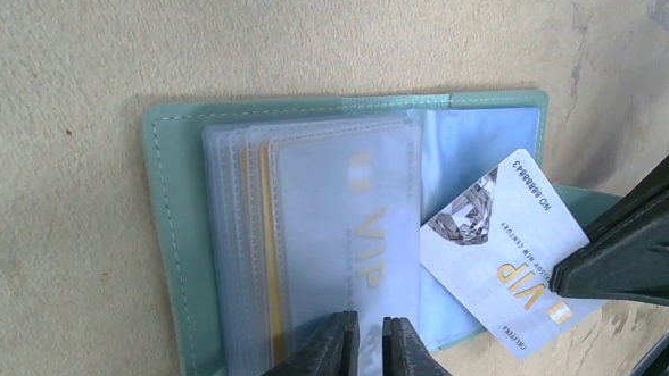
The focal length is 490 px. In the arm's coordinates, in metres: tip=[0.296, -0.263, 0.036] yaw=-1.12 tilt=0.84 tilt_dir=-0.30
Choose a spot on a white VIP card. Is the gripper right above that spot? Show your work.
White VIP card: pixel (496, 240)
Spot straight below the gripper: (324, 296)
Error right in the picture ≈ 0.060 m
Error up in the picture ≈ 0.016 m
Picture right, in the arm's axes = (cos(yaw), sin(yaw)) = (cos(-1.12), sin(-1.12)) = (0.436, -0.900)
Picture up, in the arm's axes = (-sin(yaw), cos(yaw)) = (0.900, 0.436)
Move = error right × picture right + error up × picture up = 0.060 × (0.436, -0.900) + 0.016 × (0.900, 0.436) = (0.041, -0.047) m
New position = tip + move = (0.296, -0.263) + (0.041, -0.047) = (0.337, -0.310) m
Distance to move = √(0.041² + (-0.047)²) = 0.062 m
Lined up (within 0.02 m)? 0.062 ≥ 0.02, so no
